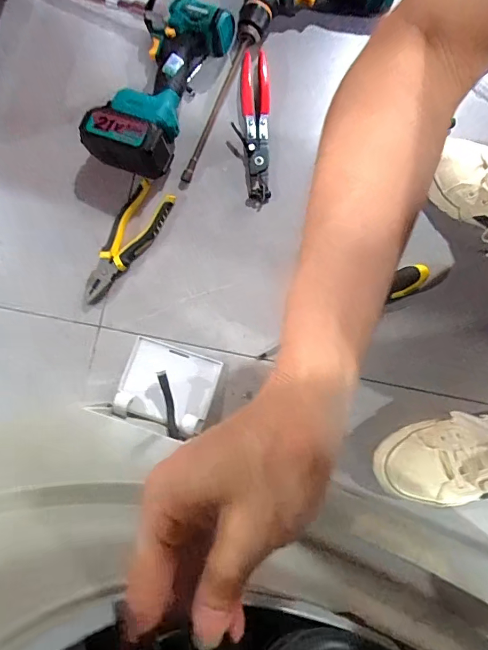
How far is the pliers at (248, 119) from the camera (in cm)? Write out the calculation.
Edge pixels: (249, 50), (250, 207)
Real size across the line of sight: about 21.4 cm
Size in pixels = sqrt((250 - 249)^2 + (207 - 50)^2) = 157 px
Focal length: about 420 px
Depth = focal length * real size / size in pixels = 420 * 21.4 / 157 = 57.2 cm
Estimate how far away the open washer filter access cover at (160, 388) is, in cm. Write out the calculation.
Edge pixels: (122, 372), (211, 405)
Real size across the line of sight: about 12.1 cm
Size in pixels = sqrt((211 - 122)^2 + (405 - 372)^2) = 95 px
Depth = focal length * real size / size in pixels = 420 * 12.1 / 95 = 53.5 cm
